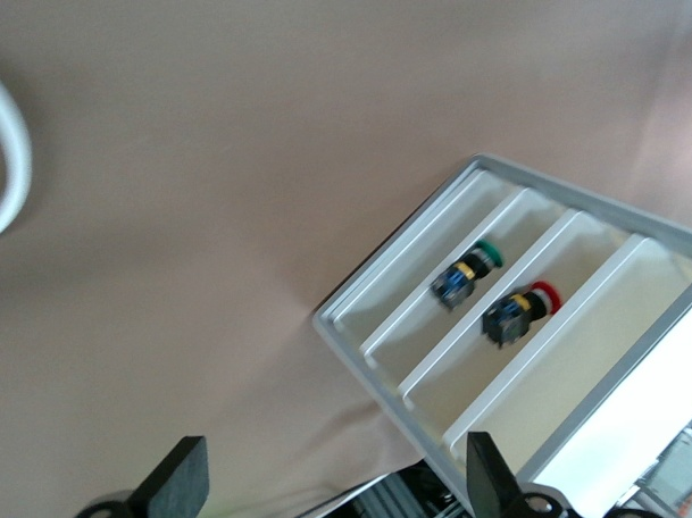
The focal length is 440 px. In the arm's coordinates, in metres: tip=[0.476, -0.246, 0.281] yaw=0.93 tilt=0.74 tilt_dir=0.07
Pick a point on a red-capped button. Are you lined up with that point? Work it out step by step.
Red-capped button: pixel (522, 314)
Where the gripper would land if lowered straight down: (174, 182)
Error right in the image ≈ 0.245 m
Error up in the image ≈ -0.128 m
Image right, in the arm's axes = (cos(yaw), sin(yaw)) = (cos(0.93), sin(0.93)) = (0.598, 0.802)
Image up, in the arm's axes = (-sin(yaw), cos(yaw)) = (-0.802, 0.598)
Move = error right · image right + error up · image up = 0.245 · (0.598, 0.802) + (-0.128) · (-0.802, 0.598) = (0.249, 0.120) m
Target = tip + move = (0.476, -0.246) + (0.249, 0.120) = (0.725, -0.126) m
Length of the move = √(0.249² + 0.120²) = 0.276 m
Lined up (within 0.02 m)? 0.276 ≥ 0.02, so no
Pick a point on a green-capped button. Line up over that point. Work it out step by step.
Green-capped button: pixel (466, 273)
Where the gripper would land if lowered straight down: (174, 182)
Error right in the image ≈ 0.233 m
Error up in the image ≈ -0.115 m
Image right, in the arm's axes = (cos(yaw), sin(yaw)) = (cos(0.93), sin(0.93)) = (0.598, 0.802)
Image up, in the arm's axes = (-sin(yaw), cos(yaw)) = (-0.802, 0.598)
Move = error right · image right + error up · image up = 0.233 · (0.598, 0.802) + (-0.115) · (-0.802, 0.598) = (0.232, 0.118) m
Target = tip + move = (0.476, -0.246) + (0.232, 0.118) = (0.708, -0.128) m
Length of the move = √(0.232² + 0.118²) = 0.260 m
Lined up to begin with (within 0.02 m)? 0.260 ≥ 0.02, so no
